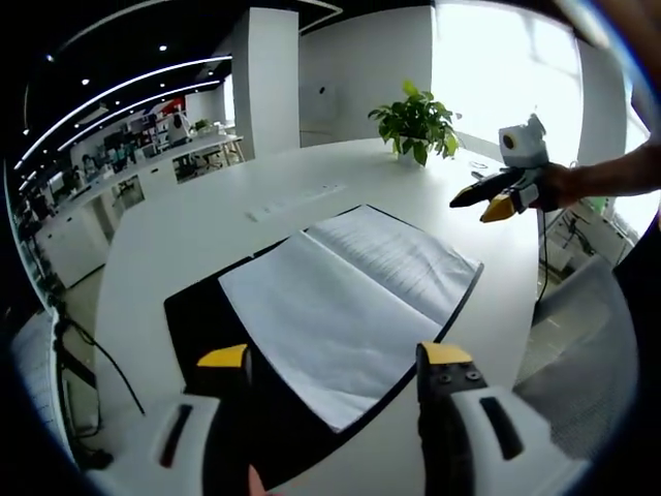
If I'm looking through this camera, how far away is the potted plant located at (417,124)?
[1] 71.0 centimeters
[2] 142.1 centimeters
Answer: [1]
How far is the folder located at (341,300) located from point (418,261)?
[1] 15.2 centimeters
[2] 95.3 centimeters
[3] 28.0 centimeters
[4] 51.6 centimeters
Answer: [1]
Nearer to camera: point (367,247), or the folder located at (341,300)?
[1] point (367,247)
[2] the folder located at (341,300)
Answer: [2]
